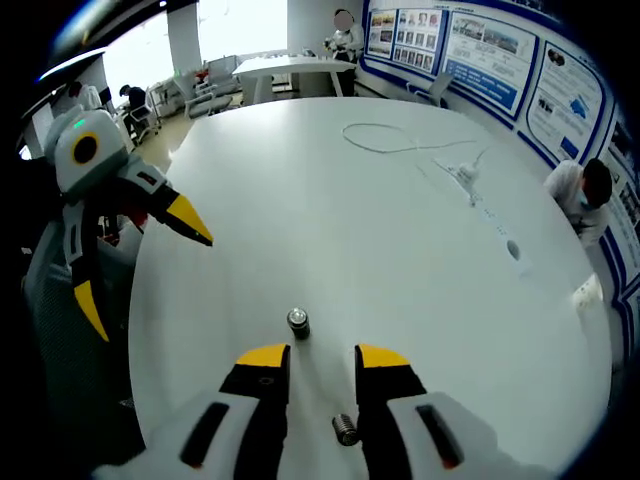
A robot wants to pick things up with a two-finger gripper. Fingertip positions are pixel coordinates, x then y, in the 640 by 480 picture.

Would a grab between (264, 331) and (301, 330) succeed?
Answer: No

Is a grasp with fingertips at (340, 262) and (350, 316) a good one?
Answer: No

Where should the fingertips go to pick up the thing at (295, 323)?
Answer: [[279, 327], [321, 325]]

